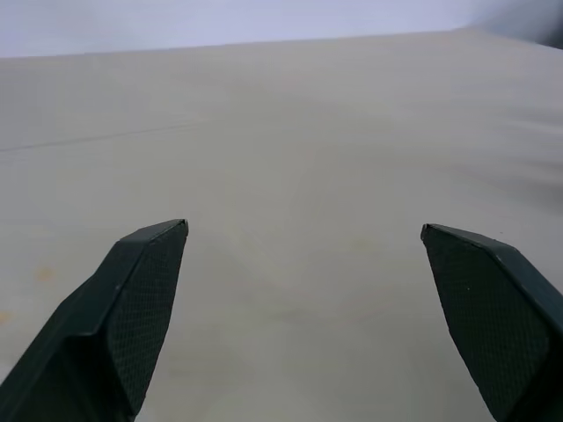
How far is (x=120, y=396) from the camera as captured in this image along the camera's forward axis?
0.204 ft

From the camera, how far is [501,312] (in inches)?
2.65

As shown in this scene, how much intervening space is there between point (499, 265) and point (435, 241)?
0.090ft

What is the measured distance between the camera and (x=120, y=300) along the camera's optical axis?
0.061 m

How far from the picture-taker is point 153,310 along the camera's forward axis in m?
0.074

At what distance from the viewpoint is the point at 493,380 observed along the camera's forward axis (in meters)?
0.069

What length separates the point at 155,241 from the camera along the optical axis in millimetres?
76

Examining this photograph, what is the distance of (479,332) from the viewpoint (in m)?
0.074

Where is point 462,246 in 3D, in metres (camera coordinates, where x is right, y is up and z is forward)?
(0.042, -0.008, 0.081)

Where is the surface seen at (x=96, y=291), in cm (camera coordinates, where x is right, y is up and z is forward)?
(-3.3, -1.4, 6.2)

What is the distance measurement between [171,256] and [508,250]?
0.251ft

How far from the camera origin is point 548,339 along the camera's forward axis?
0.057 meters

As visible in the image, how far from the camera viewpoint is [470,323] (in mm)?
78

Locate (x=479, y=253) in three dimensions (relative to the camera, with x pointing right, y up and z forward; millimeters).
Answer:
(42, -9, 74)
